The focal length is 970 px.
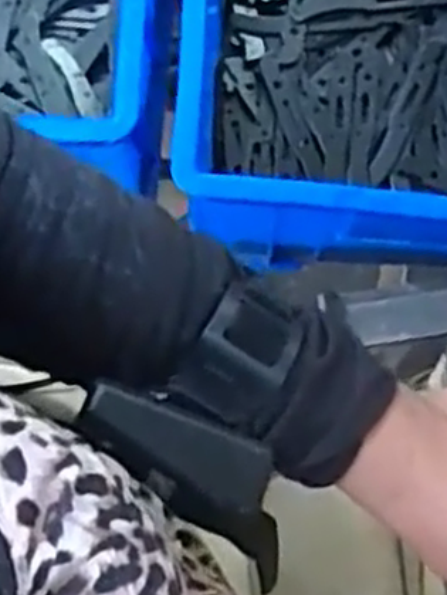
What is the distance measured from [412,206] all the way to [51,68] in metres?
0.290

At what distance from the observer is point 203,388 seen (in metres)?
0.358

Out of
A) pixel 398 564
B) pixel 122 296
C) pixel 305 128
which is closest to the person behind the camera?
pixel 122 296

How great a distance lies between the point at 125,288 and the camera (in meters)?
0.345

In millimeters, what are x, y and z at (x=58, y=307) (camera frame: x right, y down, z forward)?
(-56, 3, 336)

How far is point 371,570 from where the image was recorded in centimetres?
52.4

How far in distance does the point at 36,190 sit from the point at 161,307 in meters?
0.060

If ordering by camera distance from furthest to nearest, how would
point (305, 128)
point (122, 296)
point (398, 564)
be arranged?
point (305, 128)
point (398, 564)
point (122, 296)

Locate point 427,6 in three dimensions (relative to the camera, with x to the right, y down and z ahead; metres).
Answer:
(0.148, -0.211, 0.679)

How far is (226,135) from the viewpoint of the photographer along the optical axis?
2.203 ft

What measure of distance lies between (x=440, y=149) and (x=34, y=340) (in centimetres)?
39.9

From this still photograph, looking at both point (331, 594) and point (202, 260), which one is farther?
point (331, 594)

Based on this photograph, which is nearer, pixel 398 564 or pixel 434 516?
pixel 434 516

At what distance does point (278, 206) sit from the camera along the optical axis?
549mm

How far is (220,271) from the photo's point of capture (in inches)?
14.31

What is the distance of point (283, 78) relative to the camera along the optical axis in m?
0.670

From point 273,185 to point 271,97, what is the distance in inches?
5.93

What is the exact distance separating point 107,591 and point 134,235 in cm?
15.7

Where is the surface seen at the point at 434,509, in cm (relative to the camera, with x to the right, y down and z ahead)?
(8.1, 8.0, 37.2)

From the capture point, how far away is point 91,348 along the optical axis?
0.343 meters

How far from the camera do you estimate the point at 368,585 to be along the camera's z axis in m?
0.525

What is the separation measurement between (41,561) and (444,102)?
20.62 inches
